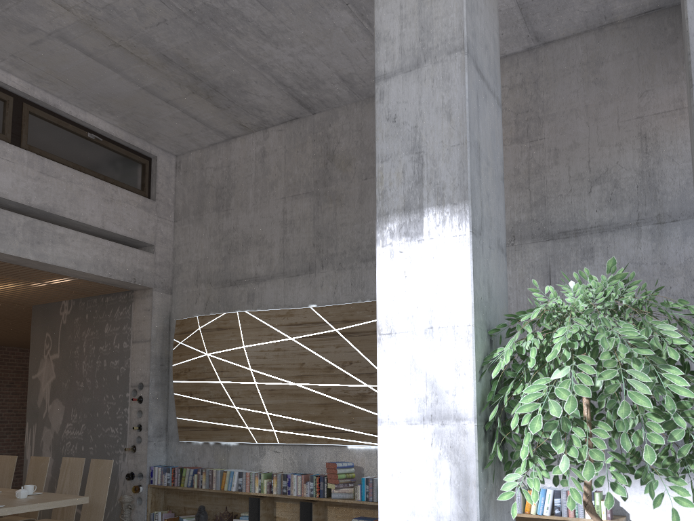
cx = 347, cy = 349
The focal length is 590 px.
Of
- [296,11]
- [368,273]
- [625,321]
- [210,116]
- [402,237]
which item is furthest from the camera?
[210,116]

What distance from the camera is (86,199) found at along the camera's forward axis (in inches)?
267

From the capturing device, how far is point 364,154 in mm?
6535

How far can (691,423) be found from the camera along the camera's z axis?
1.90 m

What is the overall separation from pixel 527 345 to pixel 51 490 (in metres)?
7.85

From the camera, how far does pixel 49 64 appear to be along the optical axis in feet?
19.4

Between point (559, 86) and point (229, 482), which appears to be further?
point (229, 482)

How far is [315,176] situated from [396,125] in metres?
4.55

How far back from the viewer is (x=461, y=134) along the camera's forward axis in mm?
2298

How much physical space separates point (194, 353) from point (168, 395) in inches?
36.6

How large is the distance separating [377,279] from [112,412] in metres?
6.27

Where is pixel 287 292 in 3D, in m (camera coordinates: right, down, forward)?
(-0.69, -0.66, 6.89)

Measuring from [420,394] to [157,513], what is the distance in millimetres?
5922

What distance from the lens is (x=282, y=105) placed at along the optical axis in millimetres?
6729

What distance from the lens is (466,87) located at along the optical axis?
2.31 meters

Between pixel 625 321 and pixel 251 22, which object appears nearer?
pixel 625 321

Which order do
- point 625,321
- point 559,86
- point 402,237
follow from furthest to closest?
point 559,86 → point 402,237 → point 625,321

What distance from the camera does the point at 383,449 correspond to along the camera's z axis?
7.68 ft

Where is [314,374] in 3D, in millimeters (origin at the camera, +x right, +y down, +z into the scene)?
(-352, 262, 6493)

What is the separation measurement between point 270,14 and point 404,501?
466 centimetres

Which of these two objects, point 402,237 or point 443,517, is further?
point 402,237

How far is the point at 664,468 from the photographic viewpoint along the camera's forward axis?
195 cm

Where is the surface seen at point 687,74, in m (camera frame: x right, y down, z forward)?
(1.22, -0.99, 2.13)
